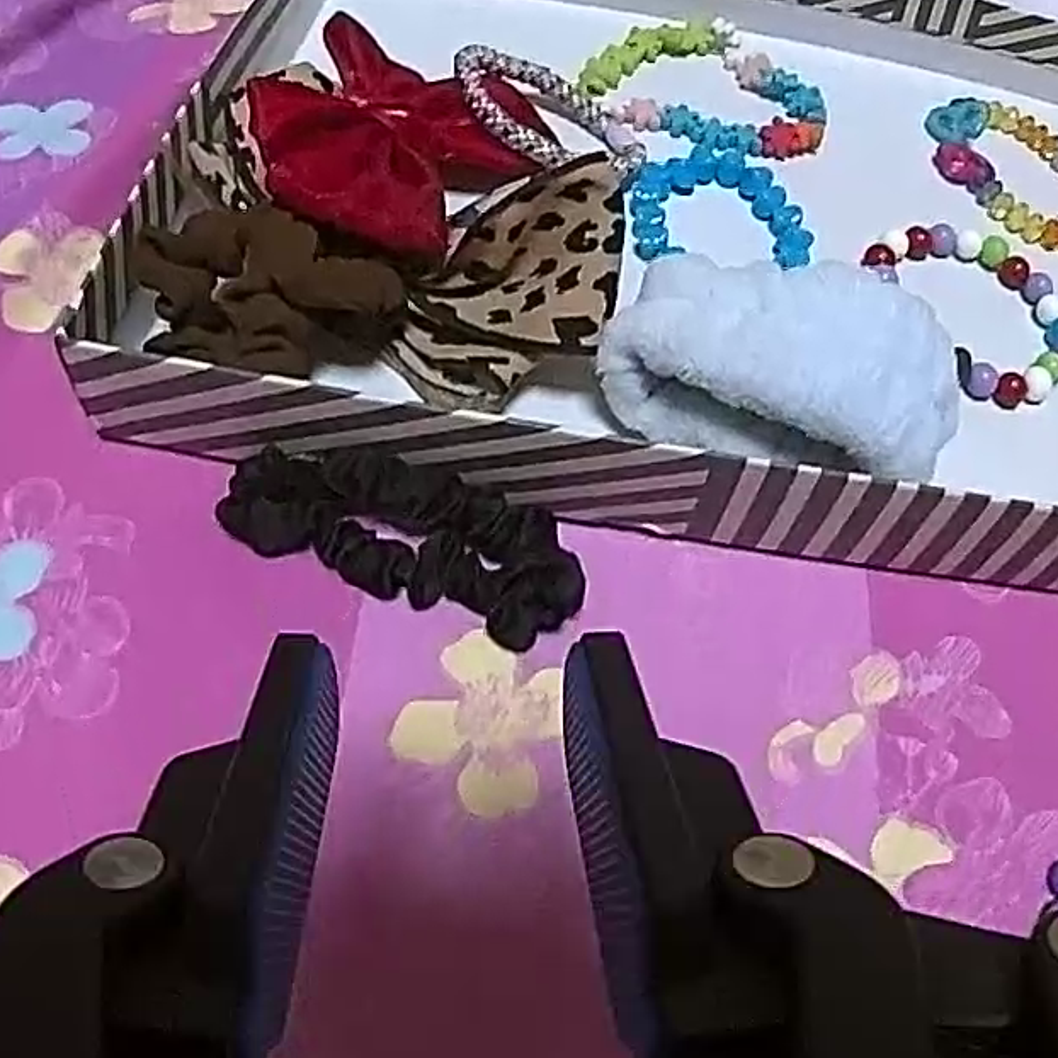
Query: The red bow gets reached by a sideways scan starting at the image centre if the scan goes which way, right or left?
Result: Left.
Query: If a curtain were drawn across the photo starting from the right edge, would the red bow be hidden before the centre is?
Result: No.
Query: Suppose a robot must pull the striped tray seen at (x=203, y=410), not push it, so it lines up with the image centre. Which side of the striped tray seen at (x=203, y=410) should the gripper hold, right or left?
Result: Right.
